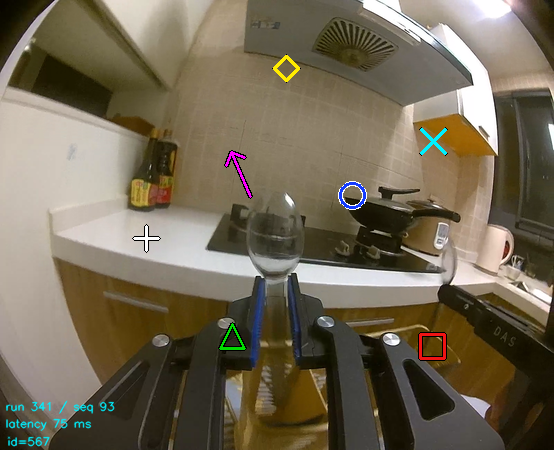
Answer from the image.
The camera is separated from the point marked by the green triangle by 7.5 cm.
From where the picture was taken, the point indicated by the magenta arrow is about 84.0 cm away.
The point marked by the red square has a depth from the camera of 53.5 cm.
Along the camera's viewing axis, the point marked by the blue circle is 97.0 cm out.
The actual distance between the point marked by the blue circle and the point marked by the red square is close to 76.1 cm.
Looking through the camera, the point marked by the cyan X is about 97.7 cm away.
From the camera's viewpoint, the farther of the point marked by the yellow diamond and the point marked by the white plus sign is the point marked by the yellow diamond.
